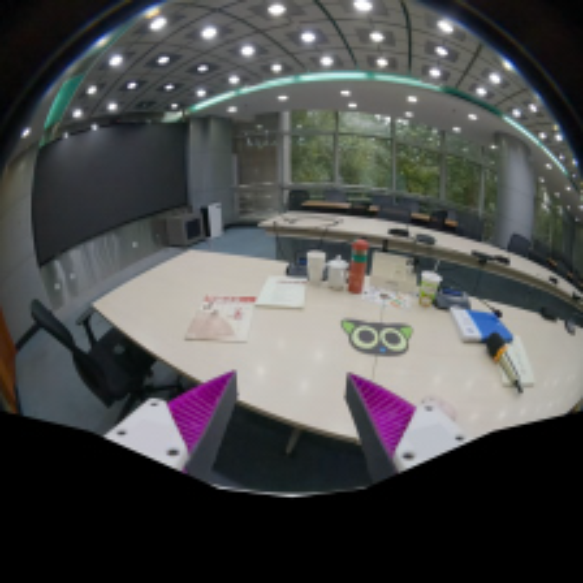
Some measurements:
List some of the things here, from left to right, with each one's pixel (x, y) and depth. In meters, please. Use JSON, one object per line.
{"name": "red white magazine", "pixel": [219, 318], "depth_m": 0.769}
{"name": "white paper booklet", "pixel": [277, 290], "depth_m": 0.947}
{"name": "black office chair", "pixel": [298, 196], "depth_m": 4.703}
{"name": "white lidded mug", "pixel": [316, 261], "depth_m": 0.946}
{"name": "white lidded mug", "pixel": [337, 269], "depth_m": 0.917}
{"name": "black office chair", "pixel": [337, 196], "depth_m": 4.366}
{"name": "red thermos bottle", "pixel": [360, 248], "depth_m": 0.857}
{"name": "green black eye mask", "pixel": [376, 339], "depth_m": 0.669}
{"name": "black office chair", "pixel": [389, 212], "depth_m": 2.742}
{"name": "white paper cup", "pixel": [430, 282], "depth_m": 0.765}
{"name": "black office chair", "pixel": [438, 217], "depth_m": 2.566}
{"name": "black office chair", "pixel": [469, 225], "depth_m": 2.512}

